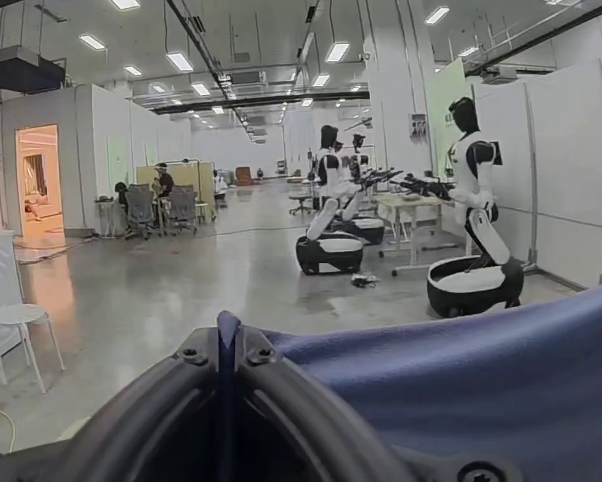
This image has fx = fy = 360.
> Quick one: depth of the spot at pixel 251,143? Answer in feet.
26.5 feet
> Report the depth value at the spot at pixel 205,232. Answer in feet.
22.5 feet
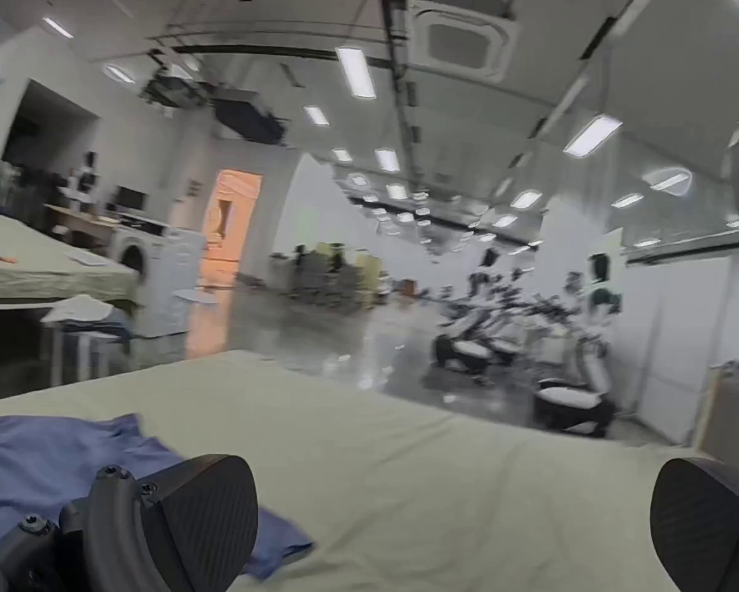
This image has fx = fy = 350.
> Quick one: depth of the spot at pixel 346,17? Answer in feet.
16.6 feet
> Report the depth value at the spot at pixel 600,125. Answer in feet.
11.3 feet
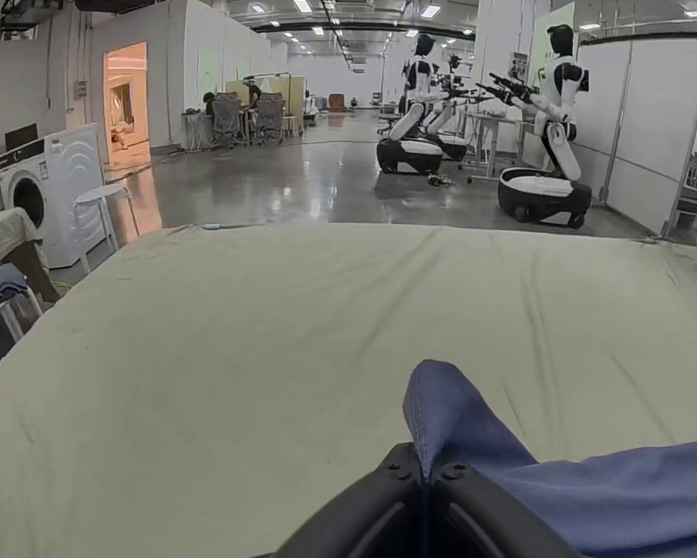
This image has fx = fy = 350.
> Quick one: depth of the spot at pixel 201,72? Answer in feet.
20.3 feet
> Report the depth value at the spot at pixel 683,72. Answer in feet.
5.1 feet
